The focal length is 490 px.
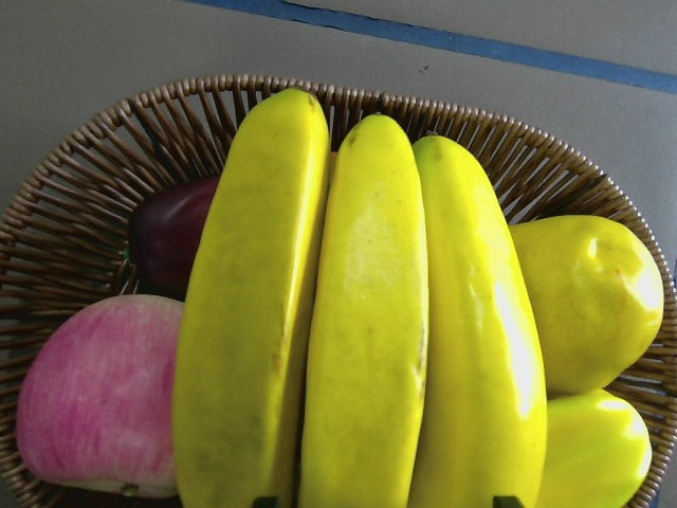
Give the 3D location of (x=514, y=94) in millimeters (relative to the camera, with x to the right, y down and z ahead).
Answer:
(94, -85, 264)

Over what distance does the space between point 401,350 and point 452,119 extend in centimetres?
11.8

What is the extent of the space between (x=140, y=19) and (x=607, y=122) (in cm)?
25.6

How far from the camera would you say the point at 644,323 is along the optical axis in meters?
0.181

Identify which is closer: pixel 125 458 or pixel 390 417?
pixel 390 417

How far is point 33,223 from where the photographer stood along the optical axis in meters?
0.213

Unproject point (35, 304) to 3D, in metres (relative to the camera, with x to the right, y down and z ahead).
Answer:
(-0.139, 0.024, 0.222)

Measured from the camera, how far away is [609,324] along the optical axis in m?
0.178

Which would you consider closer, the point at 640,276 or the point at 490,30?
the point at 640,276

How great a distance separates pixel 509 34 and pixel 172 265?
21.2cm

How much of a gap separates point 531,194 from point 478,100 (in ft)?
0.203

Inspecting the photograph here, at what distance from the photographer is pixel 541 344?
0.614 ft

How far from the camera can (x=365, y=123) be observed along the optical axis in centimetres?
18.3

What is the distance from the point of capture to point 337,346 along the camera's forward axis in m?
0.150

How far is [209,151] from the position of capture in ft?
0.773

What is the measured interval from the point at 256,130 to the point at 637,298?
151mm

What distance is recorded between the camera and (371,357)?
0.488 feet

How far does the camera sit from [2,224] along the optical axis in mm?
206

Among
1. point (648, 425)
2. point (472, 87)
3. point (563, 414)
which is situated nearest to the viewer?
point (563, 414)

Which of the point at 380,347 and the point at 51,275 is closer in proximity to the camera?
the point at 380,347

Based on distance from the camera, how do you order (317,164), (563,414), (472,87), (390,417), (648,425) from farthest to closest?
(472,87) → (648,425) → (563,414) → (317,164) → (390,417)

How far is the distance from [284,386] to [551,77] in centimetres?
22.2

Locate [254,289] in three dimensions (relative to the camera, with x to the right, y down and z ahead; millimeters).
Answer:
(-26, 11, 151)
